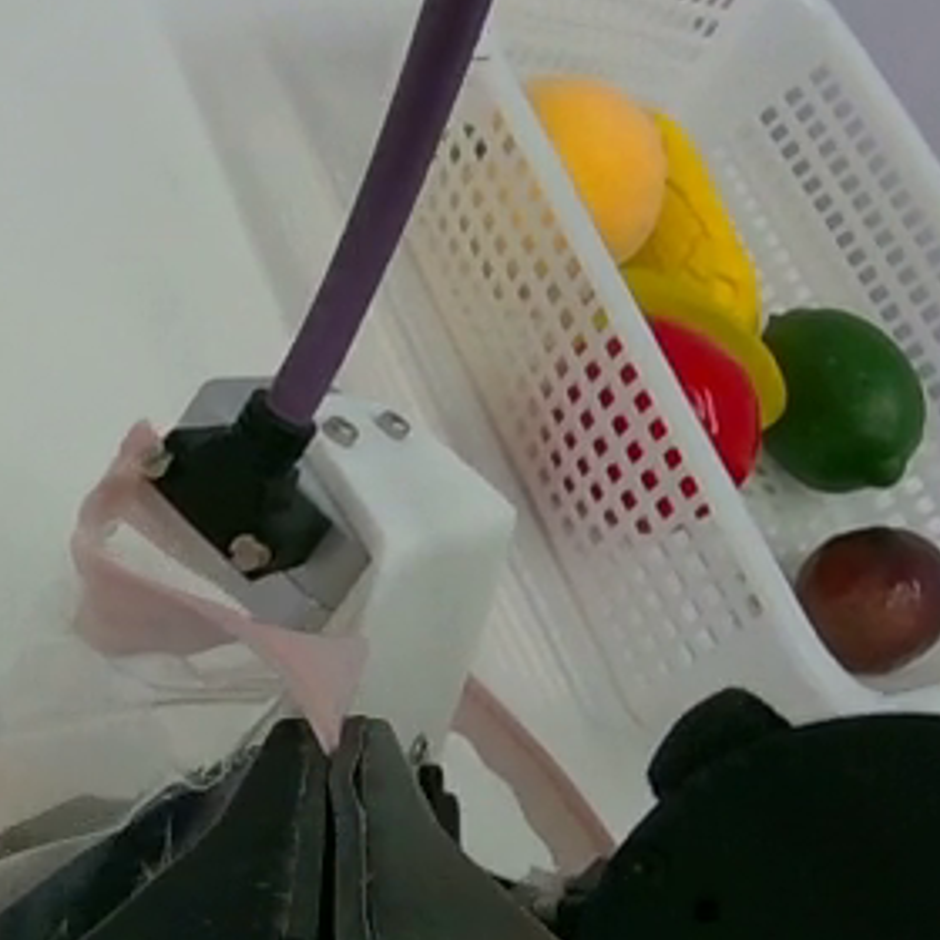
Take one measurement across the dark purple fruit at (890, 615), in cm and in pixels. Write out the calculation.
True size ≈ 5.3 cm
Endpoints: (850, 536), (912, 659)
Size in the image = √((912 − 850)² + (659 − 536)²) = 138 px
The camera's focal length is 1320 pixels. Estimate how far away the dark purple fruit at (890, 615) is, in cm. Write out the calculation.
Depth = focal length × true size / size in the image = 1320 × 5.3 / 138 = 50.7 cm
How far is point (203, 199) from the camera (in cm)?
49.0
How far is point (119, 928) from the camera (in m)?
0.088
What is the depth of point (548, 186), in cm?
41.8
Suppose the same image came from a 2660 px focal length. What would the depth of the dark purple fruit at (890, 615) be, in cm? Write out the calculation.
Depth = focal length × true size / size in the image = 2660 × 5.3 / 138 = 102.2 cm
